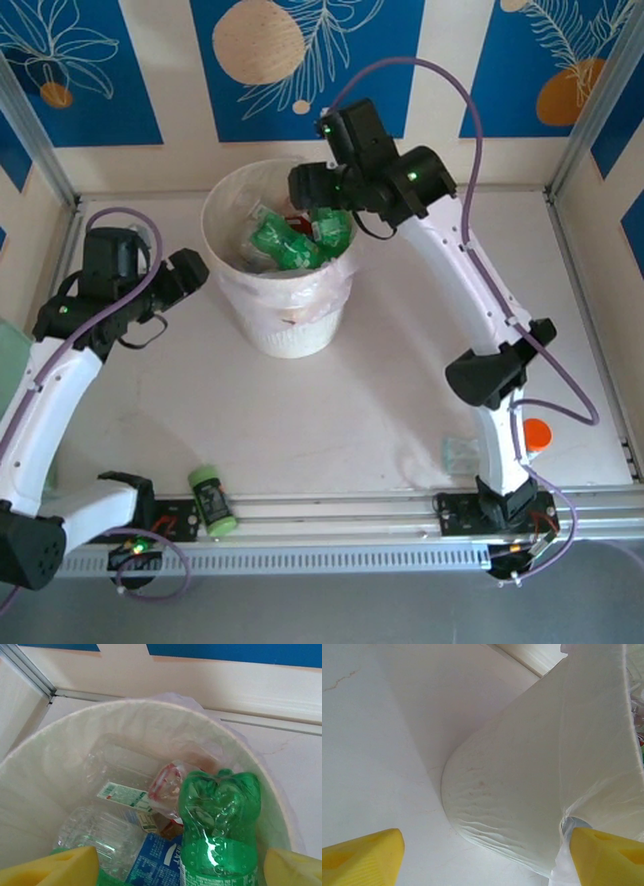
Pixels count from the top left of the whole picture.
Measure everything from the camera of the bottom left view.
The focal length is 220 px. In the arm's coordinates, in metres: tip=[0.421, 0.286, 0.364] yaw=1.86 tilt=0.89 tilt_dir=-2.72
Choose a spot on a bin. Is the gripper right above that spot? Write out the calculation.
Bin: pixel (67, 756)
Going straight down, the gripper lands at: (196, 864)
Gap right in the image ≈ -0.134 m
Gap up in the image ≈ 0.107 m
Image right, in the arm's axes = (cos(yaw), sin(yaw)) = (cos(1.86), sin(1.86)) = (-0.285, 0.958)
Image up, in the arm's axes = (-sin(yaw), cos(yaw)) = (-0.958, -0.285)
Move = gap right × image right + gap up × image up = -0.134 × (-0.285, 0.958) + 0.107 × (-0.958, -0.285) = (-0.064, -0.159) m
New position = tip + move = (0.421, 0.286) + (-0.064, -0.159) = (0.357, 0.127) m
Distance to move = √((-0.064)² + (-0.159)²) = 0.171 m
Lined up (within 0.02 m)? 0.171 ≥ 0.02, so no
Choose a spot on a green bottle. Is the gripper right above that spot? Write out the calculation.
Green bottle: pixel (220, 835)
Going straight down, the gripper lands at: (196, 864)
Gap right in the image ≈ 0.017 m
Gap up in the image ≈ 0.019 m
Image right, in the arm's axes = (cos(yaw), sin(yaw)) = (cos(1.86), sin(1.86)) = (-0.285, 0.958)
Image up, in the arm's axes = (-sin(yaw), cos(yaw)) = (-0.958, -0.285)
Move = gap right × image right + gap up × image up = 0.017 × (-0.285, 0.958) + 0.019 × (-0.958, -0.285) = (-0.023, 0.011) m
New position = tip + move = (0.421, 0.286) + (-0.023, 0.011) = (0.398, 0.297) m
Distance to move = √((-0.023)² + 0.011²) = 0.025 m
Lined up (within 0.02 m)? 0.025 ≥ 0.02, so no
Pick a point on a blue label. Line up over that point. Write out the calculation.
Blue label: pixel (154, 866)
Going straight down, the gripper lands at: (196, 864)
Gap right in the image ≈ -0.042 m
Gap up in the image ≈ 0.000 m
Image right, in the arm's axes = (cos(yaw), sin(yaw)) = (cos(1.86), sin(1.86)) = (-0.285, 0.958)
Image up, in the arm's axes = (-sin(yaw), cos(yaw)) = (-0.958, -0.285)
Move = gap right × image right + gap up × image up = -0.042 × (-0.285, 0.958) + 0.000 × (-0.958, -0.285) = (0.012, -0.040) m
New position = tip + move = (0.421, 0.286) + (0.012, -0.040) = (0.433, 0.246) m
Distance to move = √(0.012² + (-0.040)²) = 0.042 m
Already lined up (within 0.02 m)? 0.042 ≥ 0.02, so no
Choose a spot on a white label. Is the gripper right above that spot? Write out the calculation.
White label: pixel (120, 794)
Going straight down, the gripper lands at: (196, 864)
Gap right in the image ≈ -0.089 m
Gap up in the image ≈ 0.077 m
Image right, in the arm's axes = (cos(yaw), sin(yaw)) = (cos(1.86), sin(1.86)) = (-0.285, 0.958)
Image up, in the arm's axes = (-sin(yaw), cos(yaw)) = (-0.958, -0.285)
Move = gap right × image right + gap up × image up = -0.089 × (-0.285, 0.958) + 0.077 × (-0.958, -0.285) = (-0.048, -0.107) m
New position = tip + move = (0.421, 0.286) + (-0.048, -0.107) = (0.373, 0.179) m
Distance to move = √((-0.048)² + (-0.107)²) = 0.117 m
Lined up (within 0.02 m)? 0.117 ≥ 0.02, so no
